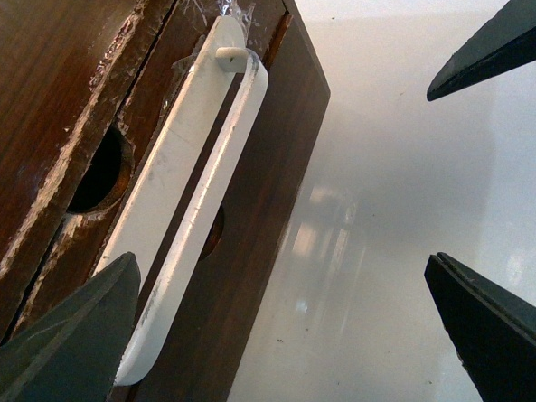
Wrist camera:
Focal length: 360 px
Still short of the long white bar handle after the jaws advance 3.1 cm straight ahead?
=> Yes.
would 20 cm of forward travel leave the gripper short of the drawer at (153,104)
=> No.
how far sideways is the long white bar handle from the tool tip
Roughly is fine. Use a full sentence.
=> Seen from the wrist camera, the long white bar handle is offset from the fingertips by 3 cm left.
How far do I shift left or right to line up with the drawer? Roughly is fine. Use a full sentence.
=> To be in line with the drawer, the fingertips should slide 5 cm left.
In the picture from the camera on the wrist, what's the up/down difference between the drawer and the gripper's direction line? Roughly is fine. Use a full sentence.
=> Measured in the wrist cam image, the drawer's vertical distance from the end effector's aim line is 2 cm up.
